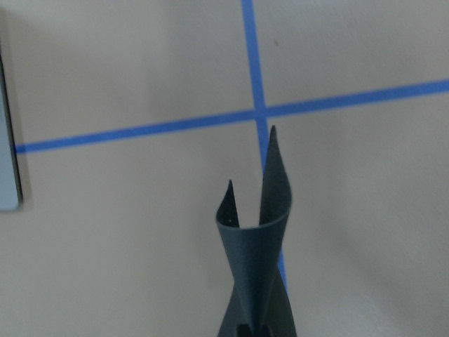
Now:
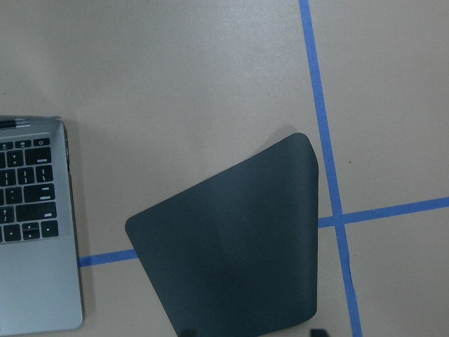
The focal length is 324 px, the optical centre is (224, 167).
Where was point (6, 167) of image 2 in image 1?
out of view
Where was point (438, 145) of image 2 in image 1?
[392, 18]
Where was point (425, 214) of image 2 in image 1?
[366, 107]
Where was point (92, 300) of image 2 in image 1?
[28, 185]
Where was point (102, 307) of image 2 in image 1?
[36, 192]
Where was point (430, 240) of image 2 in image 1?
[370, 139]
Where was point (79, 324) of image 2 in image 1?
[16, 206]
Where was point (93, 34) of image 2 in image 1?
out of view
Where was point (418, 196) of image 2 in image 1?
[359, 84]
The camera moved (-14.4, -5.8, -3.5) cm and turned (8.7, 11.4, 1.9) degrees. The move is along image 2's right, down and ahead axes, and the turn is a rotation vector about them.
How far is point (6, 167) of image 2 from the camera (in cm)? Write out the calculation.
Same point in image 1: out of view, so can't triangulate
Depth by eye ≈ 32.9 cm
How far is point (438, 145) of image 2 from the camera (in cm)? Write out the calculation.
Same point in image 1: (392, 18)
Lens distortion: small
Without the rotation = (392, 18) rotated by (-8.7, -11.4, -1.9) degrees = (307, 79)
Disparity in x = 307 − 438 = -131 px
Pixels from centre = 307 − 224 = 83 px
Depth = (focal length × move right − pixels from centre × move ahead) / disparity = (324 × (-14.4) − 83 × (-3.5)) / (-131) = (-4665.6 − (-290.5)) / (-131) = -4375.1 / (-131) = 33.4 cm
